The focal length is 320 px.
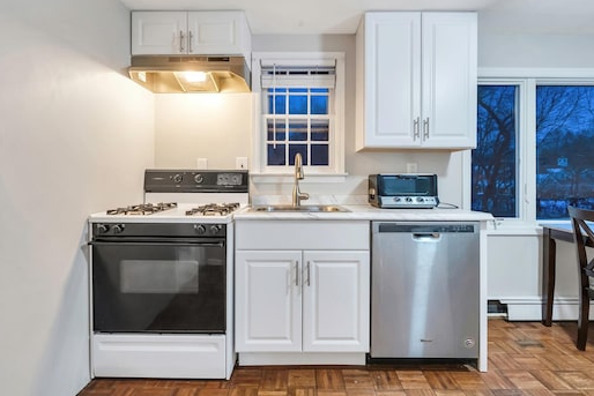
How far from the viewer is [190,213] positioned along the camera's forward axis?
6.23 ft

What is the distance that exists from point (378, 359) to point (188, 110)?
219 cm

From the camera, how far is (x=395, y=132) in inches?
86.2

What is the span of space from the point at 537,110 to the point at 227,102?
2564 mm

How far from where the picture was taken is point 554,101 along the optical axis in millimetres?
2643

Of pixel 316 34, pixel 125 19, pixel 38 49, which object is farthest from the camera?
pixel 316 34

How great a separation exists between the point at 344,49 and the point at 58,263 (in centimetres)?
230

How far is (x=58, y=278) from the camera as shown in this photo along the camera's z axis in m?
1.56

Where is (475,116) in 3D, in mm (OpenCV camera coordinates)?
(1226, -566, 2179)

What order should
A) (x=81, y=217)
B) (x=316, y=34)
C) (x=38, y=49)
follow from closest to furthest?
(x=38, y=49) → (x=81, y=217) → (x=316, y=34)

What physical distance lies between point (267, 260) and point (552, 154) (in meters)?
2.55

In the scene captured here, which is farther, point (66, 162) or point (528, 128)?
point (528, 128)

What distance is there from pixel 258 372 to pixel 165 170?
1.51m

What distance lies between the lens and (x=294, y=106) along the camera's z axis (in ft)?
8.54

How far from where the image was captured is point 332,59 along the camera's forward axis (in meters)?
2.49

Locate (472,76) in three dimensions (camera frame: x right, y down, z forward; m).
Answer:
(1.19, -0.82, 2.14)

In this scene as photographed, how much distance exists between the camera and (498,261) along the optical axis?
8.57 ft

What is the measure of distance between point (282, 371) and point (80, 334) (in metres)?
1.10

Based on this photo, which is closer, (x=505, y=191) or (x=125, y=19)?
(x=125, y=19)

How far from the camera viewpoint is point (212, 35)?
7.03ft

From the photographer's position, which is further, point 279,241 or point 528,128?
point 528,128

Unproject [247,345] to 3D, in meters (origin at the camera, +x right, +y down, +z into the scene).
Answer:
(-0.28, 0.84, 1.91)

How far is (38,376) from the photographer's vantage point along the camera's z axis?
1464 millimetres
